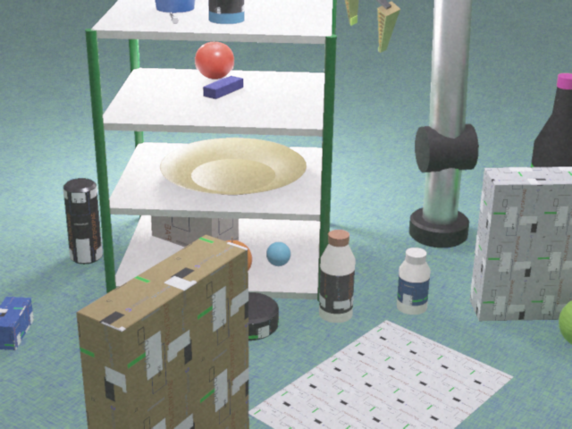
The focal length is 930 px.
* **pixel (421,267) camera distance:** 1.4 m
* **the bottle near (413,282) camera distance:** 1.4 m
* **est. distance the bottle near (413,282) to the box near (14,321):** 0.6 m
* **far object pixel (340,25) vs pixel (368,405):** pixel (340,25)
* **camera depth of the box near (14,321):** 1.3 m
